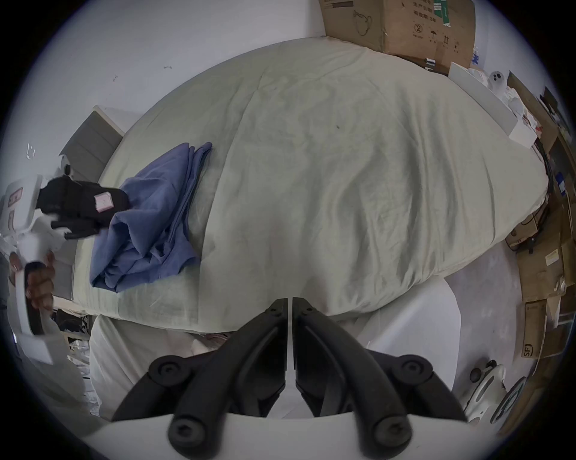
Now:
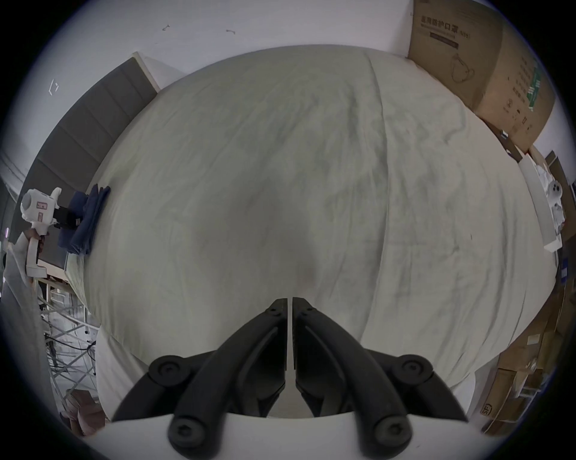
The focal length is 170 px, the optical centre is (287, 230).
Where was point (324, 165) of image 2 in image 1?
[202, 138]
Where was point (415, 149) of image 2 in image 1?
[276, 96]
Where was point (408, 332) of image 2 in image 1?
[253, 218]
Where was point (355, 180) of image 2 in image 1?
[218, 136]
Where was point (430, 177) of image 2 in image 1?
[284, 107]
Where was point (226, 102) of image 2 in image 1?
[161, 127]
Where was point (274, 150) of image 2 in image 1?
[179, 144]
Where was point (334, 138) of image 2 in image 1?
[213, 120]
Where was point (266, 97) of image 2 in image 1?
[184, 113]
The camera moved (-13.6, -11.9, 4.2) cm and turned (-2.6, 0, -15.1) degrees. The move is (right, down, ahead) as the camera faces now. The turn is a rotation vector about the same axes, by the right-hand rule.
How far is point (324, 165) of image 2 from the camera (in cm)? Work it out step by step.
Match in image 1: (202, 138)
Lens distortion: too large to triangulate
Depth by eye ≈ 18.2 cm
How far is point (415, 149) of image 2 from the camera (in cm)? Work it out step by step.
Match in image 1: (276, 96)
Lens distortion: too large to triangulate
Depth by eye ≈ 17.6 cm
